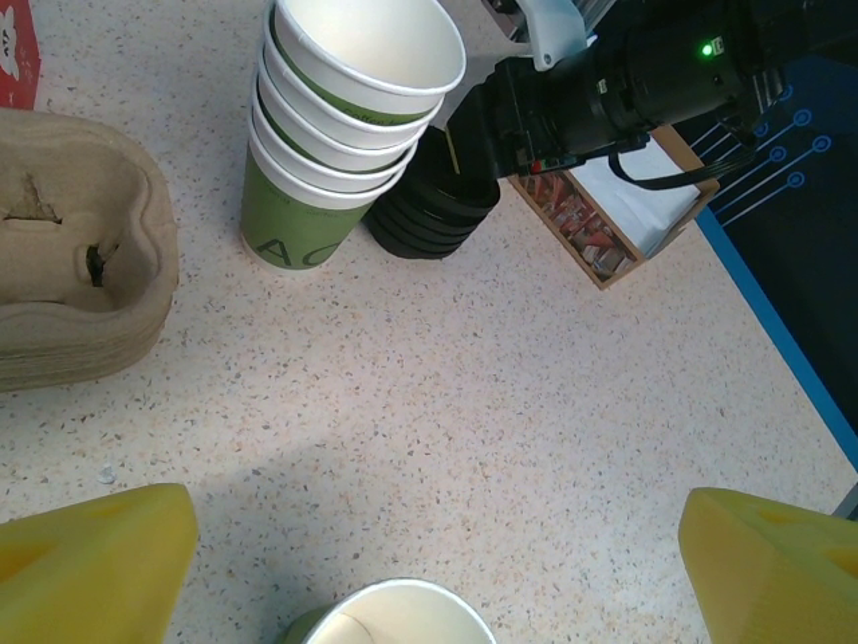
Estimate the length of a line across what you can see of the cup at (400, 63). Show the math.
Physical span ~ 8.0 cm
Edges: (286, 63), (465, 63)
Apparent span = 465 - 286 = 179 px
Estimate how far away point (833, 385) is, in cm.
61.3
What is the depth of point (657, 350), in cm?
49.6
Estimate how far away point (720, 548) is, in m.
0.081
